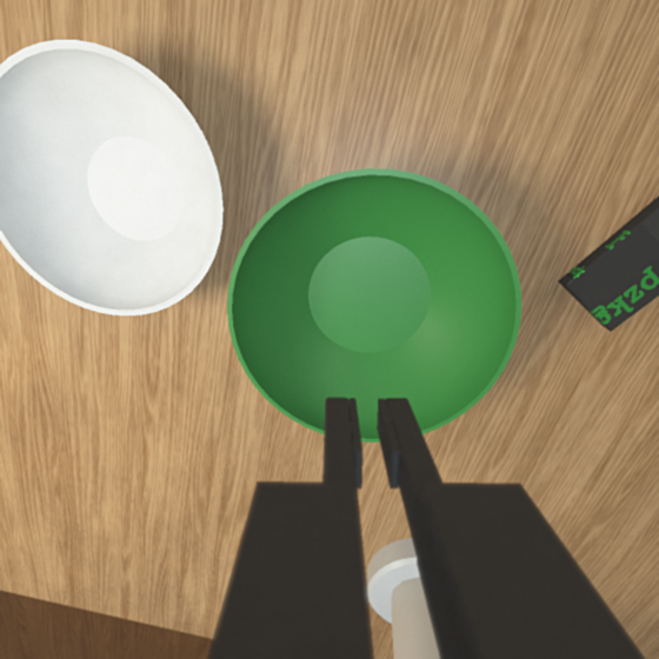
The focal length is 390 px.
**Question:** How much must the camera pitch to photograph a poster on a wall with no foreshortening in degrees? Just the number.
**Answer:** 66

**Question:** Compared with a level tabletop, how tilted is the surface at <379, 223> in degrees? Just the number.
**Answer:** 41

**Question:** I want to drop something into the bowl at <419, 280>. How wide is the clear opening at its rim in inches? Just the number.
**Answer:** 5

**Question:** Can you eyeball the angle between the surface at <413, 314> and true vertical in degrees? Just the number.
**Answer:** 90

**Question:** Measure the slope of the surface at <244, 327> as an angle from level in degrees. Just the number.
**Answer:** 68

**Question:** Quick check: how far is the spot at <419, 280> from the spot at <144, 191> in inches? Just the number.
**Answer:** 7

